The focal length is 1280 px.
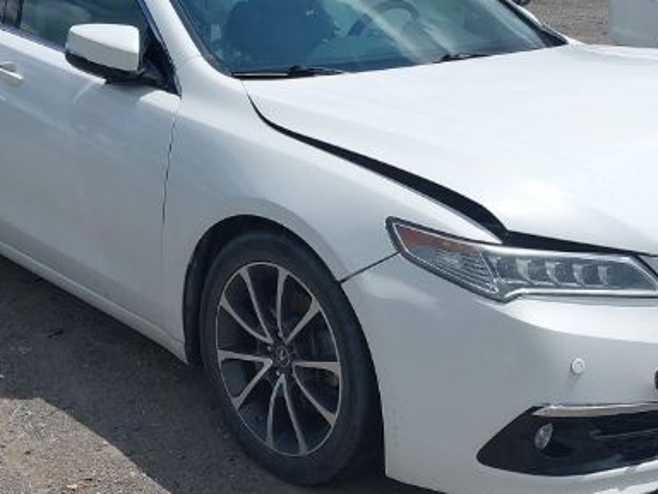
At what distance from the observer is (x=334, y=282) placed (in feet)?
11.1

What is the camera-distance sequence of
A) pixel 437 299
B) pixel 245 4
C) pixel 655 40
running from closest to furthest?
pixel 437 299
pixel 245 4
pixel 655 40

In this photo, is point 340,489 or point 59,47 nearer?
point 340,489

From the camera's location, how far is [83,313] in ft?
17.0

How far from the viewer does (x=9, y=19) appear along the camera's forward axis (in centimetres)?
486

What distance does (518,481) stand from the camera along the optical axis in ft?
10.5

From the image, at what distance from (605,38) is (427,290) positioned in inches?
358

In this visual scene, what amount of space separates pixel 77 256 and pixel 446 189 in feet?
5.42

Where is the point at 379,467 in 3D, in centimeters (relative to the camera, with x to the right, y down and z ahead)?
(15, 64, 375)

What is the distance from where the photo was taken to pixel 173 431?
4.16m

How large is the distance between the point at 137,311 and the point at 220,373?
46 cm

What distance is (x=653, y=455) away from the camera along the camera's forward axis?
326 cm

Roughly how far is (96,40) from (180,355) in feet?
3.38

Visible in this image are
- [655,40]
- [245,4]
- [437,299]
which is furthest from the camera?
[655,40]

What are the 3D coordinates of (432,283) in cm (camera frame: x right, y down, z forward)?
(26, 9, 318)

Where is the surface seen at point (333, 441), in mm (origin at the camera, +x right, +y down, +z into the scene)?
(12, 535, 3526)

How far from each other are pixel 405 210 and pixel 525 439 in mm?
650

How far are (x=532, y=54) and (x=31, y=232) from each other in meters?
1.93

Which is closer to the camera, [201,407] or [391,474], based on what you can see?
[391,474]

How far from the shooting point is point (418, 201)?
328 centimetres

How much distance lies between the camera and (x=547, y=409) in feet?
10.2

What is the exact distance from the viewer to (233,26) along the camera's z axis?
419 centimetres

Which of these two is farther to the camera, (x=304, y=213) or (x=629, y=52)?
(x=629, y=52)
